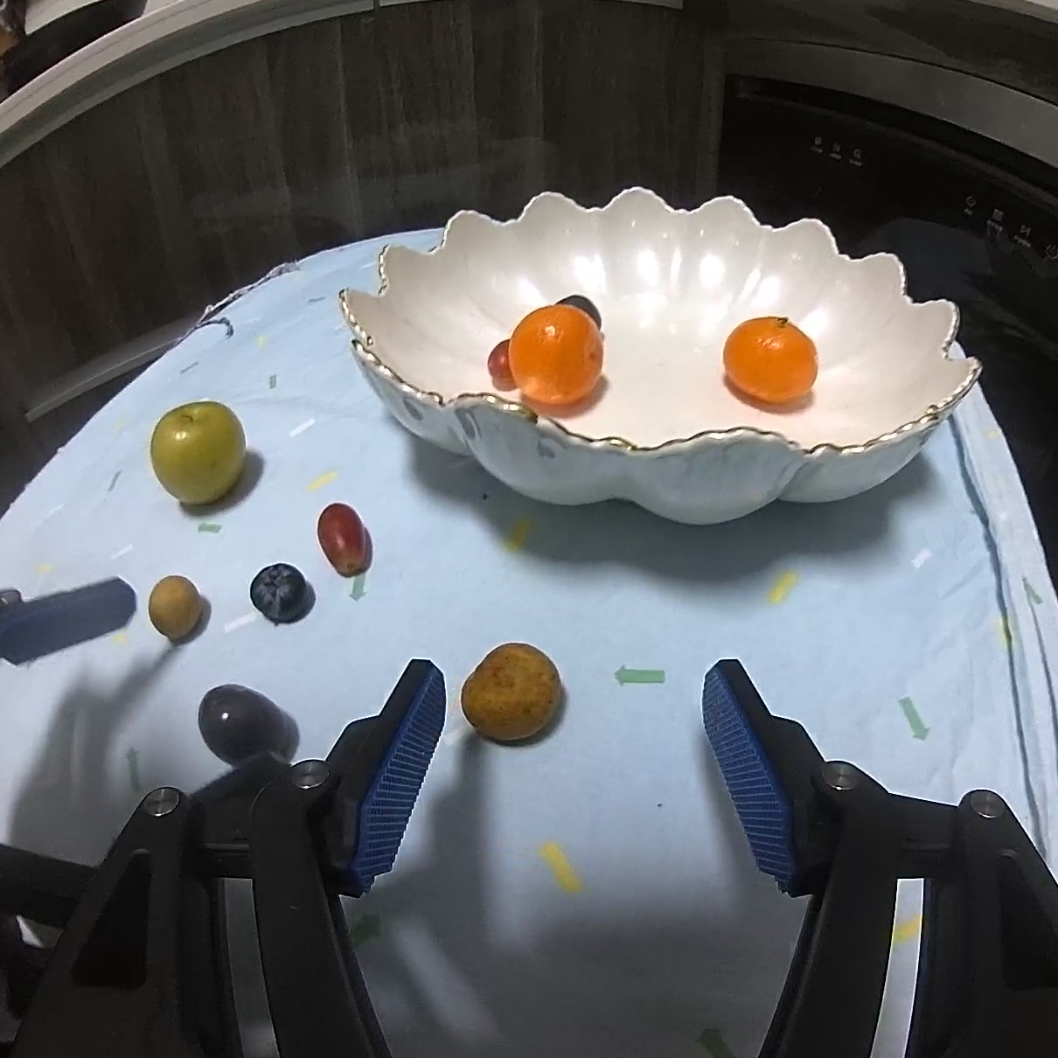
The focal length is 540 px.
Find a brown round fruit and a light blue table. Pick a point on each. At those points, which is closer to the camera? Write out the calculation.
Brown round fruit: pixel (511, 689), depth ≈ 13.4 cm
Light blue table: pixel (827, 620), depth ≈ 16.4 cm
Comparison: 13.4 < 16.4
Answer: brown round fruit
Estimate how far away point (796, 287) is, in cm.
27.8
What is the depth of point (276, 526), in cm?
20.1
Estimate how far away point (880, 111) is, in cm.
31.2
